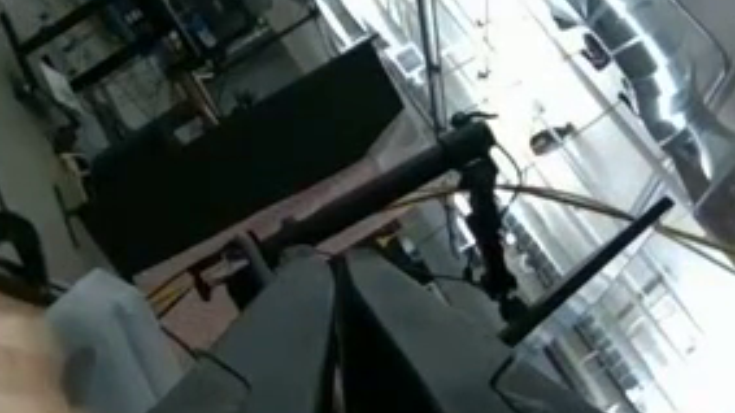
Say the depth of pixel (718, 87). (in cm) 365.4 centimeters
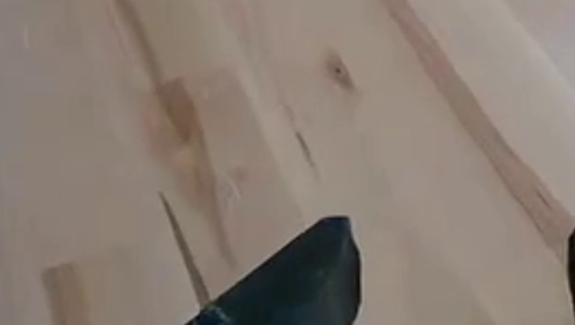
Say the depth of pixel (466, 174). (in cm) 27.2 centimeters
